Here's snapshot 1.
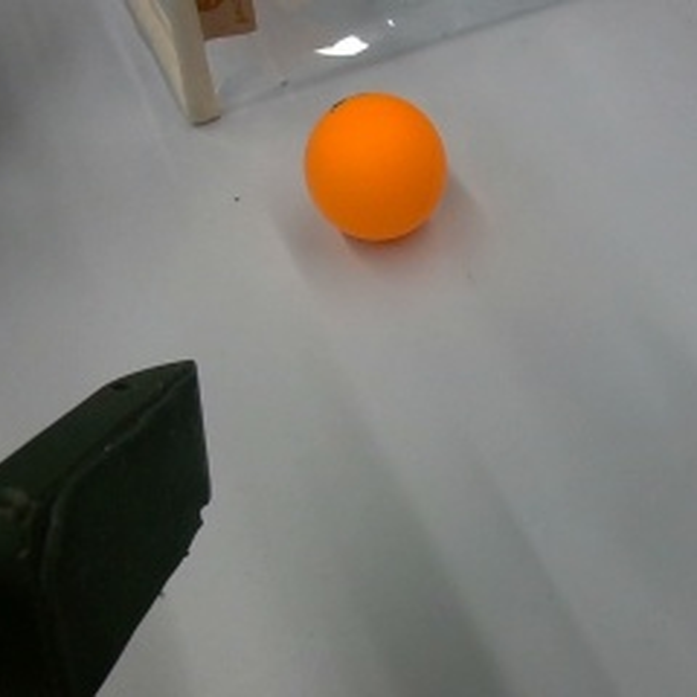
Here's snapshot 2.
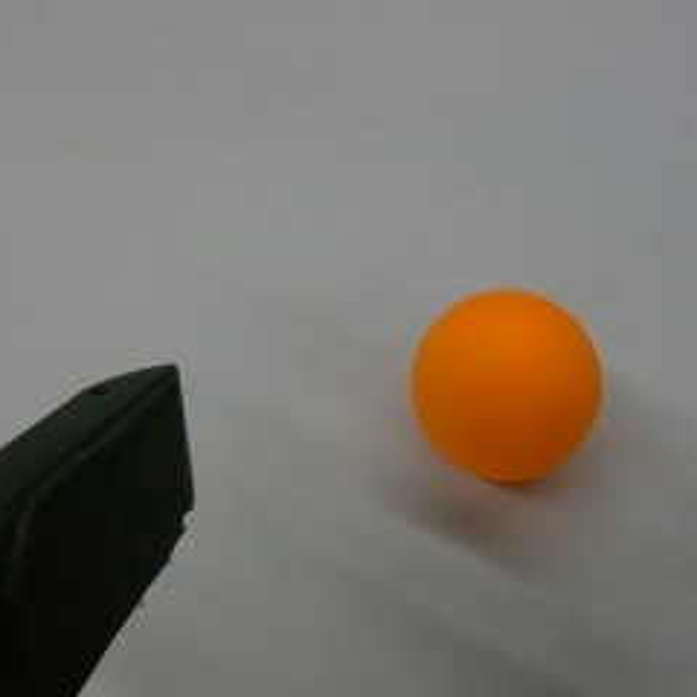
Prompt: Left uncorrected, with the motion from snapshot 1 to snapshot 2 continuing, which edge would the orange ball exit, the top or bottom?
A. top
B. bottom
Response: B

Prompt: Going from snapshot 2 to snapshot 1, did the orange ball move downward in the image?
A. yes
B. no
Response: B

